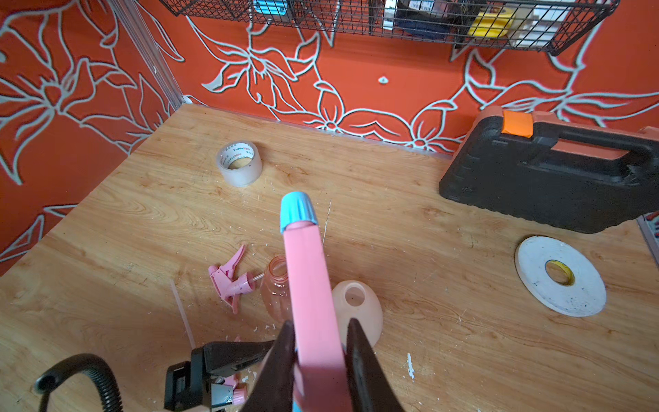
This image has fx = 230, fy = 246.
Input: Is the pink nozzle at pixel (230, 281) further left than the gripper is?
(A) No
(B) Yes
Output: (B) Yes
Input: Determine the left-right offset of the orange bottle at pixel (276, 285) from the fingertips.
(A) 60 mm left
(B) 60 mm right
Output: (A) 60 mm left
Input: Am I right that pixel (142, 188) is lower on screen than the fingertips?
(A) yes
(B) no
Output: (B) no
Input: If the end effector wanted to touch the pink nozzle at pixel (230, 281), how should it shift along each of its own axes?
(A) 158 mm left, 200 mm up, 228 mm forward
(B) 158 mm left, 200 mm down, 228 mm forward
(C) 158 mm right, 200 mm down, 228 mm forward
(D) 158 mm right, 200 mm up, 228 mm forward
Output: (B) 158 mm left, 200 mm down, 228 mm forward
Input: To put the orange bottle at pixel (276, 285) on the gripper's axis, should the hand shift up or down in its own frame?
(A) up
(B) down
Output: (B) down
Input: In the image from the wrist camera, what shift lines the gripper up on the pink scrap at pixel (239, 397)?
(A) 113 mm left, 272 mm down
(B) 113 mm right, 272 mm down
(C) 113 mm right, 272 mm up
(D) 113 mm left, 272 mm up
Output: (A) 113 mm left, 272 mm down
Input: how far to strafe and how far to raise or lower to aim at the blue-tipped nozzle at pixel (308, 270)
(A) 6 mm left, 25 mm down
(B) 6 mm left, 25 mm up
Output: (B) 6 mm left, 25 mm up
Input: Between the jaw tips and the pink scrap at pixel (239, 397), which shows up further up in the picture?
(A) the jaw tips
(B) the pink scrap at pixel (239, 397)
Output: (A) the jaw tips
